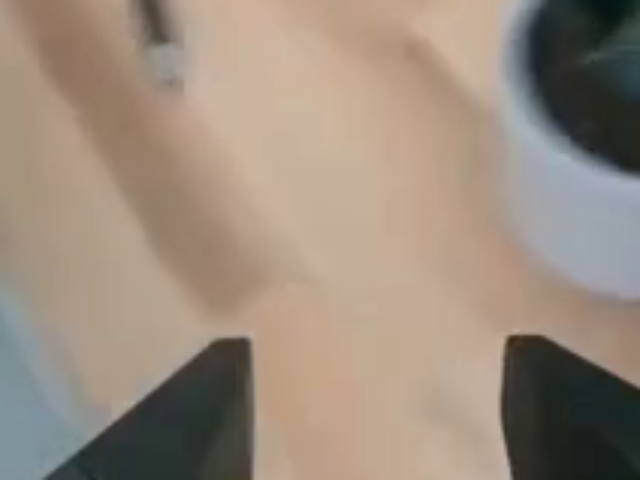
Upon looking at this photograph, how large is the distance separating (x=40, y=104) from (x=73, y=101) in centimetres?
1.5

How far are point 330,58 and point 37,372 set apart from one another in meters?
0.167

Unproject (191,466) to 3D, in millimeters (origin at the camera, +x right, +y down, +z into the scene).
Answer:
(-10, 17, 74)

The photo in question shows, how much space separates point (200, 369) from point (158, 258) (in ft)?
0.905

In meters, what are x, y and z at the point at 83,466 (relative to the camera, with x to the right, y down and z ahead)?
(-0.018, 0.017, 0.074)

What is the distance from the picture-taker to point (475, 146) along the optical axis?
0.369 m

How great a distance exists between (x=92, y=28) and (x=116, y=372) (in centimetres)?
15.8

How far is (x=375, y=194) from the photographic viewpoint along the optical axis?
366mm

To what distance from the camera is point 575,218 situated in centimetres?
30.3

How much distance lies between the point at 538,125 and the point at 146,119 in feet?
0.573

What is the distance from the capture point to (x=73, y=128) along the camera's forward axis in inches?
15.70

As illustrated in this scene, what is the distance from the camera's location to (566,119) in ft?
0.945

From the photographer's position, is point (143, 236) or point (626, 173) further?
point (143, 236)

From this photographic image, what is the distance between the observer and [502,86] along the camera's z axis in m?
0.290

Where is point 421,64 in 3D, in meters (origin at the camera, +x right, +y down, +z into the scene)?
(0.040, -0.069, 0.388)

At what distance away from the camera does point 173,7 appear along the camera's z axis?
419mm

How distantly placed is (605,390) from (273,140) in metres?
0.300

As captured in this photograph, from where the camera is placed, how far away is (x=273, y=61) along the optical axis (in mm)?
399

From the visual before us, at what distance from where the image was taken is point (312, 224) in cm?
36.5
